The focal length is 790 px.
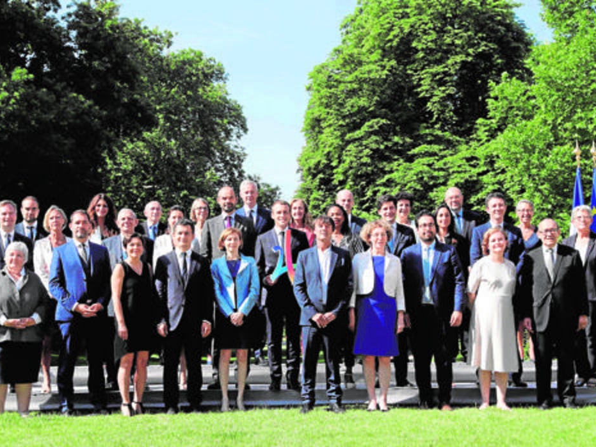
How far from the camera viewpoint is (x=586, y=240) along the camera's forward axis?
32.9 feet

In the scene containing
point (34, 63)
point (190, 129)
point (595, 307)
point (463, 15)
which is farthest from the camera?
point (190, 129)

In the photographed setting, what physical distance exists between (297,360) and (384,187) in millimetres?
18965

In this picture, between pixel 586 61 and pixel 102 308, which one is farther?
pixel 586 61

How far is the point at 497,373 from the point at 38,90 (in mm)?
14255

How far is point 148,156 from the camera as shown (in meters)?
33.9

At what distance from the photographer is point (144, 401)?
9071mm

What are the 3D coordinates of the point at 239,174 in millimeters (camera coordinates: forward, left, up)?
(36836, 2710, 2277)

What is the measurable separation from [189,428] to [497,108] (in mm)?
21540

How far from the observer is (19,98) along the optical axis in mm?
18185

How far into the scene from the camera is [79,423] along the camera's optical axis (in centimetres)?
784

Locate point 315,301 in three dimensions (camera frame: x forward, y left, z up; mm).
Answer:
(8621, -193, -850)

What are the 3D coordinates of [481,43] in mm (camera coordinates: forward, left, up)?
(28642, -6545, 6425)

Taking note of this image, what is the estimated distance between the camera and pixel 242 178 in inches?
1454

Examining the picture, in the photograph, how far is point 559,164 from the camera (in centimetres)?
2398

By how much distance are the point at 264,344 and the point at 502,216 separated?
3.23 meters

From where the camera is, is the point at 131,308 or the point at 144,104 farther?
the point at 144,104

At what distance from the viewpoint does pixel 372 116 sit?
1169 inches

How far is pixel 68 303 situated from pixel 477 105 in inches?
920

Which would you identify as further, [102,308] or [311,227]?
[311,227]

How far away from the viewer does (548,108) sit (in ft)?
81.3

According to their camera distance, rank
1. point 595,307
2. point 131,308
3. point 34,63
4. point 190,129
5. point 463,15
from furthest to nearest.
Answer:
1. point 190,129
2. point 463,15
3. point 34,63
4. point 595,307
5. point 131,308

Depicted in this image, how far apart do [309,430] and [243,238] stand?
3236 millimetres
